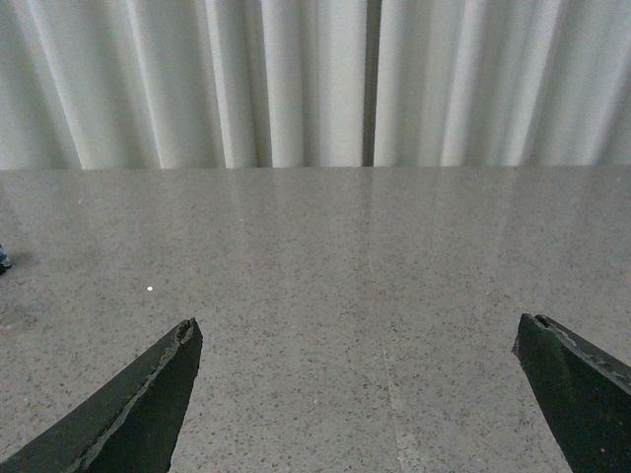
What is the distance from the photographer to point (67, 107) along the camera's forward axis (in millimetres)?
644

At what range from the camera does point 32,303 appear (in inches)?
14.31

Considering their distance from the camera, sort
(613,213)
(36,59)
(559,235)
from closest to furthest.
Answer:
(559,235)
(613,213)
(36,59)

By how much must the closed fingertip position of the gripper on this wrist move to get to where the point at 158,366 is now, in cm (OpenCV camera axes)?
(-3.9, 0.3, -2.2)

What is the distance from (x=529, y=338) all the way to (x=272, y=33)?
60.9cm

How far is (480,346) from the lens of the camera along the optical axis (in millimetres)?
310

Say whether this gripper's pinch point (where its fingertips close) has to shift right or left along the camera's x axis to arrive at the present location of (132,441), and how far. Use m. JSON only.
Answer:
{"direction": "left", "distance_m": 0.041}

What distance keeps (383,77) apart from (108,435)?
2.080ft

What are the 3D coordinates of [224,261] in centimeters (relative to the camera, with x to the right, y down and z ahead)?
(-9.8, 2.2, 42.0)

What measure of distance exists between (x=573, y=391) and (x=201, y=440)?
22.7 centimetres

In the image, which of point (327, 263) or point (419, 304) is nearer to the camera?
point (419, 304)

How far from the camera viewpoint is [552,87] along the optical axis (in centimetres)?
64.1

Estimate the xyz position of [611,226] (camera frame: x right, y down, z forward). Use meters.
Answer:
(0.368, -0.019, 0.483)

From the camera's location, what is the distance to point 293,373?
0.289 meters

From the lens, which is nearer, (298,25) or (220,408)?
(220,408)

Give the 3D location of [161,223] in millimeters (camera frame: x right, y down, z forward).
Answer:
(-198, -23, 502)

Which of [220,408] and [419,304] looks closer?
[220,408]

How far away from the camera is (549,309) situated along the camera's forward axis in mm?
348

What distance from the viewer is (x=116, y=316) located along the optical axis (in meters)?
0.345

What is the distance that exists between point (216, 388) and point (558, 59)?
0.692 meters

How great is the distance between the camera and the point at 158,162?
2.372 ft

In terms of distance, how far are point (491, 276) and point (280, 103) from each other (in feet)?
1.415

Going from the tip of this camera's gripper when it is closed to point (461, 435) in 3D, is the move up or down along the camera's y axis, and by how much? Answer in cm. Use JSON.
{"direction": "down", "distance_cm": 10.0}

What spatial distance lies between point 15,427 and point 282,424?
0.175 meters

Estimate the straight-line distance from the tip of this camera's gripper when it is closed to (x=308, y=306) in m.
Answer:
0.258

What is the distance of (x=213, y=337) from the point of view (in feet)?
1.060

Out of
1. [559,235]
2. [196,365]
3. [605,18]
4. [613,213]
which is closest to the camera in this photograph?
[196,365]
